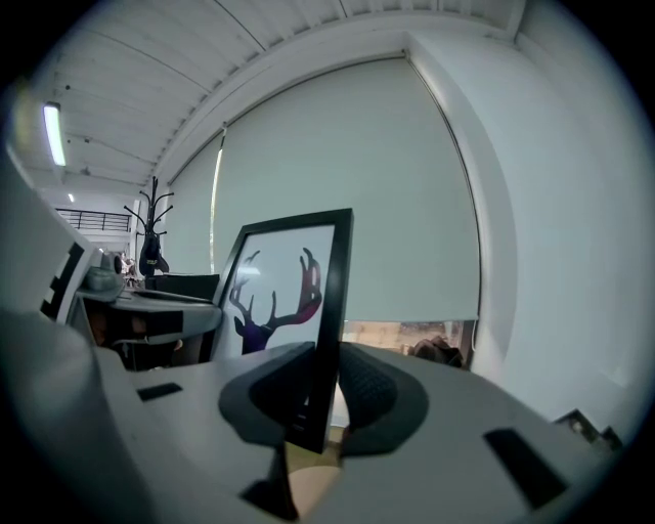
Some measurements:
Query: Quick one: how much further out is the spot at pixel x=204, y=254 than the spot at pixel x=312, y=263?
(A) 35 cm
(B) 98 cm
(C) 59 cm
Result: B
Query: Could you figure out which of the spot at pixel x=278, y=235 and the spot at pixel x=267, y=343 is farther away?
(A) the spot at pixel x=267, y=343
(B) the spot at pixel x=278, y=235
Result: B
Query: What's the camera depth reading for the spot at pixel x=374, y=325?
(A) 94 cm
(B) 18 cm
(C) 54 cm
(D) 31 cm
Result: A
